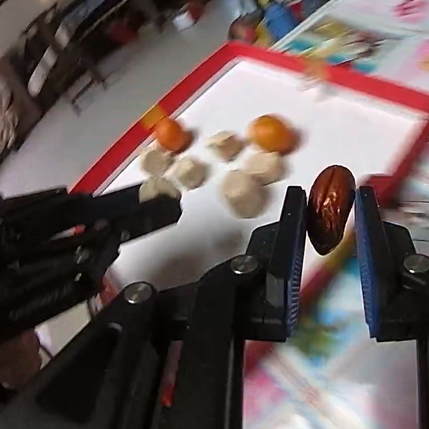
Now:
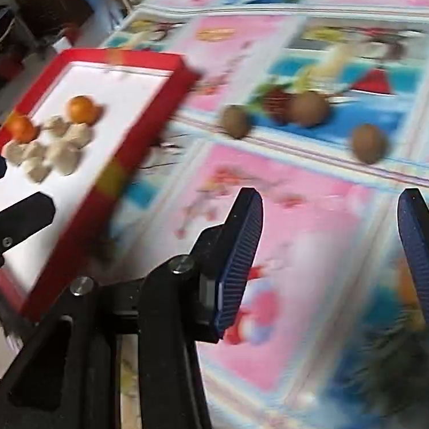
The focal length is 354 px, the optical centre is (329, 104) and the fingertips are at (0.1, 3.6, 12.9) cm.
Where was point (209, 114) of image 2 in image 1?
out of view
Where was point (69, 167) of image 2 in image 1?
[250, 208]
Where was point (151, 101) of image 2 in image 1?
[406, 152]
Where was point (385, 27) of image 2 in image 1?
out of view
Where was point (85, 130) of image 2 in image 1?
[276, 162]
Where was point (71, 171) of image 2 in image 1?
[254, 214]
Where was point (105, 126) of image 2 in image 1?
[302, 160]
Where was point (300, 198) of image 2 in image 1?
out of view
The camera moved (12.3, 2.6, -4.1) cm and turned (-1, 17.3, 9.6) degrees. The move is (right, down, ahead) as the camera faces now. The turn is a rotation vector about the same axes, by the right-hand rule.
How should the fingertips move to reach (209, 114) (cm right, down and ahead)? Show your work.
In image 1: out of view, so can't triangulate
Depth by eye ~ 26.5 cm
Right of the camera ~ -9.3 cm
Down from the camera ~ 0.8 cm
From the fingertips = (right, down, depth) - fingertips = (-9.3, 0.8, 26.5) - (0.1, 3.6, 12.9) = (-9.4, -2.8, 13.6) cm
If I closed now, would that point be between the fingertips? no
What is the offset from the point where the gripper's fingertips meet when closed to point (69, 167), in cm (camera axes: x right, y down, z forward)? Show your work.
In image 1: (250, 208)
Lens distortion: too large to triangulate
Depth by eye ~ 24.6 cm
Right of the camera ~ -22.8 cm
Down from the camera ~ 5.5 cm
From the fingertips = (right, down, depth) - fingertips = (-22.8, 5.5, 24.6) - (0.1, 3.6, 12.9) = (-22.9, 1.9, 11.7) cm
If I closed now, would that point be between the fingertips? no
